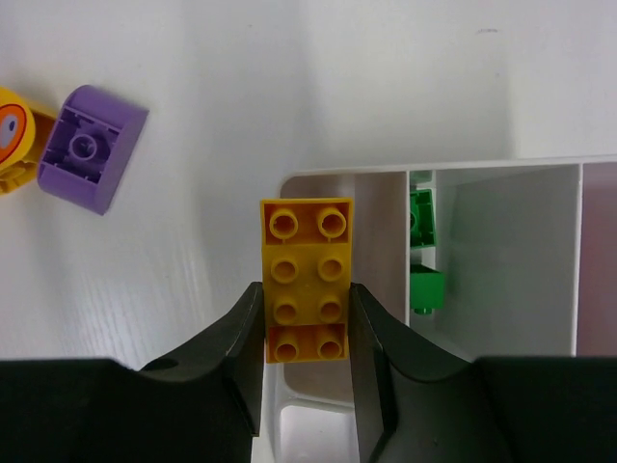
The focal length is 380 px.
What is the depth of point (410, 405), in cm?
5.7
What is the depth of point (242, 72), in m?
0.22
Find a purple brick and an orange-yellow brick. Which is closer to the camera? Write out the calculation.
Purple brick: pixel (94, 134), depth ≈ 19.4 cm
Orange-yellow brick: pixel (305, 231), depth ≈ 13.4 cm
Depths: 13.4 < 19.4
Closer to the camera: orange-yellow brick
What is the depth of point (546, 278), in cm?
13.8
